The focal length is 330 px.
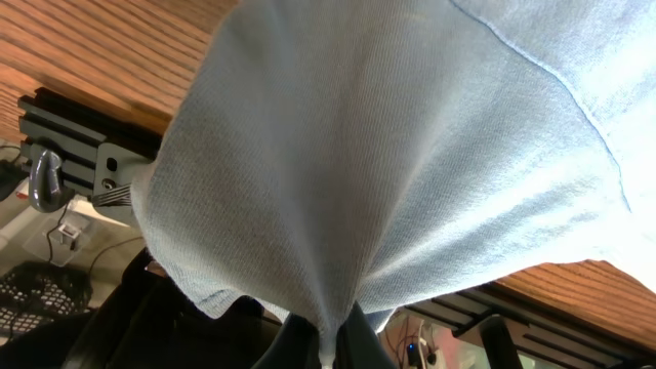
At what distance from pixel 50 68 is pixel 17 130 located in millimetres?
63

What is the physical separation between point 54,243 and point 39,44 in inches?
62.28

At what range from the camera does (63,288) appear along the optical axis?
1445mm

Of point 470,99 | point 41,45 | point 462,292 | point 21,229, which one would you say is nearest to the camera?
point 470,99

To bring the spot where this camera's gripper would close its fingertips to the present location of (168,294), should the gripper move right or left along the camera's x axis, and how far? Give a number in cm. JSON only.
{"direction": "left", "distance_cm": 6.6}

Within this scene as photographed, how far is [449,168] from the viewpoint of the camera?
6.72 inches

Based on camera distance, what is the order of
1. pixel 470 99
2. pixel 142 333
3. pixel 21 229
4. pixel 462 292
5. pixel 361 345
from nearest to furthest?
pixel 361 345
pixel 142 333
pixel 470 99
pixel 462 292
pixel 21 229

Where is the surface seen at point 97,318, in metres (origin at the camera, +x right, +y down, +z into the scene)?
(-0.089, 0.051, 0.127)

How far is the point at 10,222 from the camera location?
1343 mm

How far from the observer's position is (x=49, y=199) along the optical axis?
0.23 meters

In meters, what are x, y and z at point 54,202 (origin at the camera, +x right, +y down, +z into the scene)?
(-0.191, 0.012, 0.229)

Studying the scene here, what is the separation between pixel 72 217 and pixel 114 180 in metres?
1.45

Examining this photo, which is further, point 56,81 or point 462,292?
point 462,292

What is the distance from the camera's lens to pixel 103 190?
0.23 metres

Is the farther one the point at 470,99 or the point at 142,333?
the point at 470,99

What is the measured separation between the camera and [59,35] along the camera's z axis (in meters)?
0.19

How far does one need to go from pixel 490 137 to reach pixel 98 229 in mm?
1605

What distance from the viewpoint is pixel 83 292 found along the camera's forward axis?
1463mm

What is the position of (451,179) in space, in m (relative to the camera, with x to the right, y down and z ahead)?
(0.062, -0.003, 0.171)

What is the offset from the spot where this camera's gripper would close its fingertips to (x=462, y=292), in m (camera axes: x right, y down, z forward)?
(0.113, 0.057, 0.185)

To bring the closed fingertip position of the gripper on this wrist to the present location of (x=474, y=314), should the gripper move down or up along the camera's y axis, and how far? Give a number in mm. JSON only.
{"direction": "down", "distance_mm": 81}

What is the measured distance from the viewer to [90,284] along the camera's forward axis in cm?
145.7

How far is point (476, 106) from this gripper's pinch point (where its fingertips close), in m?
0.13

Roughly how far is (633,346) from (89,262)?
5.724ft

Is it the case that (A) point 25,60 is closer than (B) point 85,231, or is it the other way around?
(A) point 25,60

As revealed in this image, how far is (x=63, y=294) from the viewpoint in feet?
4.76

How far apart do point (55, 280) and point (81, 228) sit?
0.971 feet
